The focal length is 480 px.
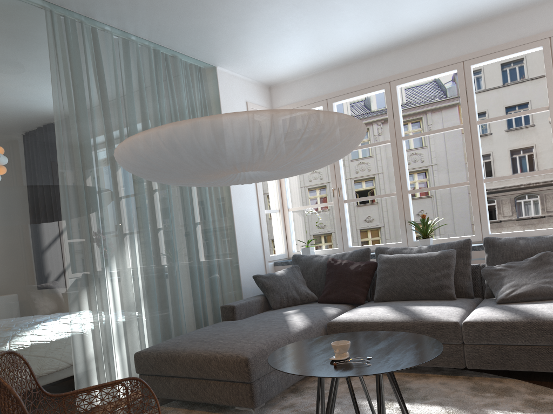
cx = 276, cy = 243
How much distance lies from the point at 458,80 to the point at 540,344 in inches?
103

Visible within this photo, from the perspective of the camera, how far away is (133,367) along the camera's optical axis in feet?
11.4

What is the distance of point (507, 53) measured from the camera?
415 cm

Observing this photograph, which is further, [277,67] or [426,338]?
[277,67]

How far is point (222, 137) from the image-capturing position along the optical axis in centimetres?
219

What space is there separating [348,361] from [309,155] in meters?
1.07

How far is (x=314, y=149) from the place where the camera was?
2436 mm

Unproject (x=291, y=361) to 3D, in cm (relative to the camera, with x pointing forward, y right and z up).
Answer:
(226, 7, -57)

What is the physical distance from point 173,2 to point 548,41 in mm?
3057

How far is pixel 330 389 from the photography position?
223 cm

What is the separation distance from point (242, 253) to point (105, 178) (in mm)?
1684

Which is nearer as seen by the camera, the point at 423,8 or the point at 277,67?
the point at 423,8

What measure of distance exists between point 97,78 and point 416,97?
60305 millimetres

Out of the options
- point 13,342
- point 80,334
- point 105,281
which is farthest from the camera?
point 105,281

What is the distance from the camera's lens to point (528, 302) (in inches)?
126

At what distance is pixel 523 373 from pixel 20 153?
3474 mm

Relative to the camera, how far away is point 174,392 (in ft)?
10.0

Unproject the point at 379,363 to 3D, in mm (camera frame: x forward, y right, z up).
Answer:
(2071, 446, -524)

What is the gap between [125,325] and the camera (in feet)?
11.3

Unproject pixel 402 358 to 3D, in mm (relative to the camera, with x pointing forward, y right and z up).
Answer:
(2105, 556, -512)

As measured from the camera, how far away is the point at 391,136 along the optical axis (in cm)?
474

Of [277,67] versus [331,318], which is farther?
[277,67]

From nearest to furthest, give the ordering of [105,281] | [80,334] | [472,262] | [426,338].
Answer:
[426,338] < [80,334] < [105,281] < [472,262]
